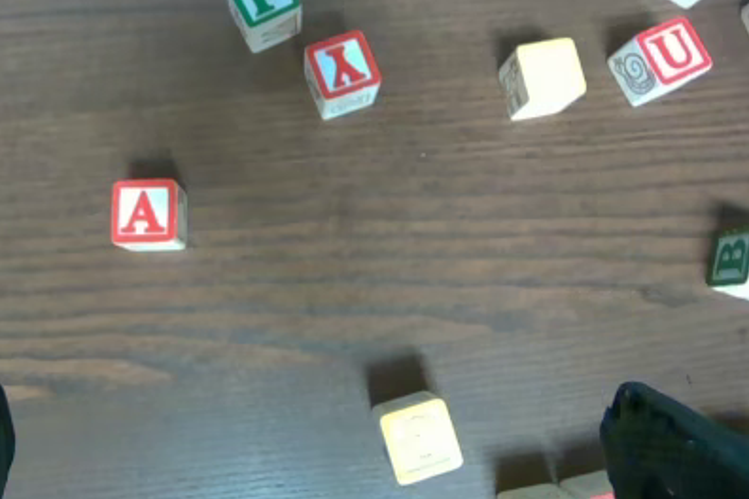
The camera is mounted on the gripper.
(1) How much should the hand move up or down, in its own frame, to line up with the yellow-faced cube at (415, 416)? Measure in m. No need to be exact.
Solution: down by 0.13 m
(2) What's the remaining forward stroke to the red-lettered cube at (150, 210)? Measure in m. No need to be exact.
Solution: about 0.19 m
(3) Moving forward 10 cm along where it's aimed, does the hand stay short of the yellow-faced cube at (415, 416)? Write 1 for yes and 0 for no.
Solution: 1
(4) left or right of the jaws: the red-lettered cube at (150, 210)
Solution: left
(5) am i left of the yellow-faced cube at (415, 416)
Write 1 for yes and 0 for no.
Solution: 1
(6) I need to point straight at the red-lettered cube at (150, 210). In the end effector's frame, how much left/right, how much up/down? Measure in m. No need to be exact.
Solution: left by 0.07 m, down by 0.06 m
